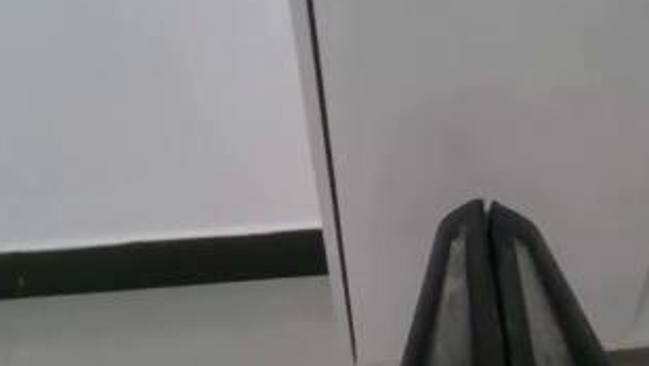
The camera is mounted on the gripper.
Q1. How far into the scene is point (570, 36), counting from the camera, in inches?
A1. 14.8

Q2. What's the camera depth reading for point (223, 148), in inches?
A2. 29.1

Q3. Estimate how far from the lens point (131, 247) is. Give it in inches.
A3. 31.9

Q4. Tell me whether point (461, 45) is closer to the camera than point (206, 230). (yes/no)
A4. Yes.

Q5. What depth does the camera see point (200, 280) at, in inches?
A5. 32.7

Q6. Could you check if point (587, 179) is closer to the camera than 40 in? (yes/no)
A6. Yes.

